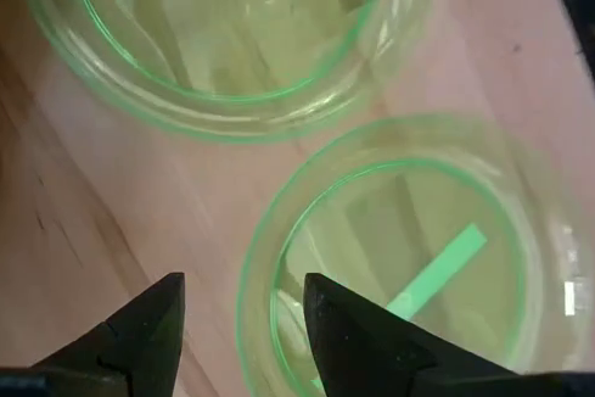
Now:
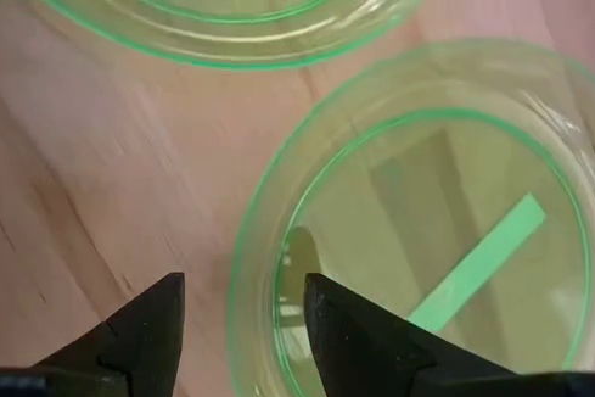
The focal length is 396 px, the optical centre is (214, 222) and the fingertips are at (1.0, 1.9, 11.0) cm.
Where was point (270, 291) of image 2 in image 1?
[270, 295]
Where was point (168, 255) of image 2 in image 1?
[193, 274]
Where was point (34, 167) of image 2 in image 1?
[97, 211]
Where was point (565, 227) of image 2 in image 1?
[501, 247]
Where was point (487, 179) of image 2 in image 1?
[437, 211]
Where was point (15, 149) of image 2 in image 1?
[84, 199]
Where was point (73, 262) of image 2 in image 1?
[124, 279]
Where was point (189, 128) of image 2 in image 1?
[209, 182]
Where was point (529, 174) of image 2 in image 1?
[472, 208]
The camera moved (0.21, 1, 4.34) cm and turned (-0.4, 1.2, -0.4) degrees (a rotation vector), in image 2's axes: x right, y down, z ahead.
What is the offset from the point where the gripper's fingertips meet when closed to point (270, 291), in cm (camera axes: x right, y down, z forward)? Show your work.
Match in image 1: (270, 295)
Lens distortion: small
With the camera's turn undone = (270, 295) rotated by (0.4, -1.2, 0.4) degrees = (261, 292)
Disparity in x = 261 - 270 = -9 px, too small to triangulate
Depth ≈ 12.8 cm
Right of the camera = (x - centre x) × depth / focal length = (270 - 214) × 12.8 / 396 = 1.8 cm
Down from the camera = (y - centre y) × depth / focal length = (291 - 222) × 12.8 / 396 = 2.2 cm
Offset = (right, down, depth) - fingertips = (1.8, 2.2, 12.8) - (1.0, 1.9, 11.0) = (0.8, 0.3, 1.8) cm
Between the fingers? no
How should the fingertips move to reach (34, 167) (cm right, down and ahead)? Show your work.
Match in image 1: (97, 211)
Lens distortion: small
With the camera's turn undone = (97, 211) rotated by (0.4, -1.2, 0.4) degrees = (88, 207)
Disparity in x = 88 - 34 = 54 px
Pixels from centre = 88 - 214 = -126 px
Depth = (focal length × move right - pixels from centre × move ahead) / disparity = (396 × 0.21 - (-126) × 4.34) / 54 = (83.16 - (-546.84)) / 54 = 630 / 54 = 11.7 cm
Right of the camera = (x - centre x) × depth / focal length = (34 - 214) × 11.7 / 396 = -5.3 cm
Down from the camera = (y - centre y) × depth / focal length = (167 - 222) × 11.7 / 396 = -1.6 cm
Offset = (right, down, depth) - fingertips = (-5.3, -1.6, 11.7) - (1.0, 1.9, 11.0) = (-6.3, -3.5, 0.7) cm
Between the fingers? no
